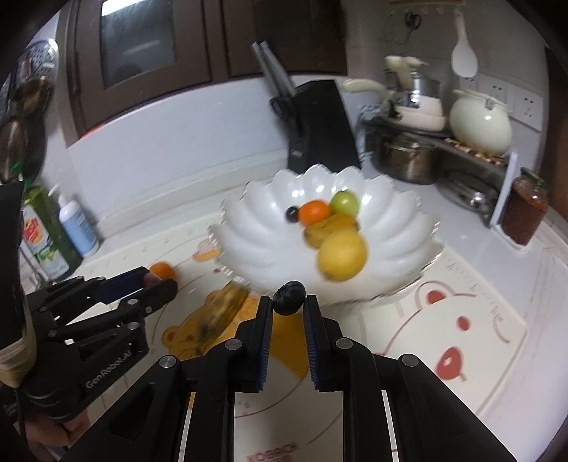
Q: I'd like the distance from the camera to point x=347, y=163. (Unit: cm)
A: 46.8 cm
Q: I'd like the distance from the camera to point x=325, y=384. (Unit: cm)
A: 6.2 cm
Q: I'd like the distance from the camera to point x=296, y=387. (Unit: cm)
A: 16.9 cm
Q: I'd like the distance from the camera to point x=320, y=238. (Unit: cm)
A: 27.5 cm
